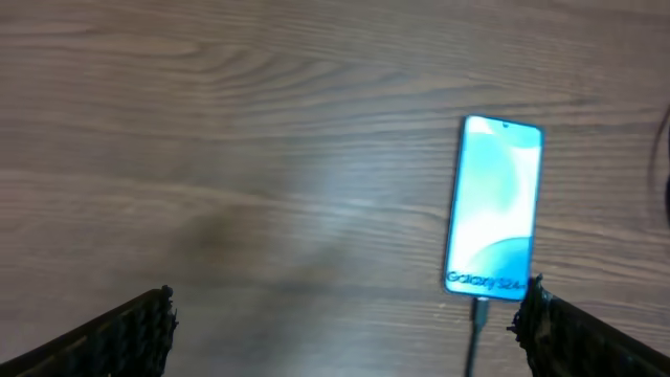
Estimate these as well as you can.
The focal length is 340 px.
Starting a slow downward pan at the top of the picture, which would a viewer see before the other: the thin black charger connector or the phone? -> the phone
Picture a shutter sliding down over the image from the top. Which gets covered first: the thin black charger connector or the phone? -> the phone
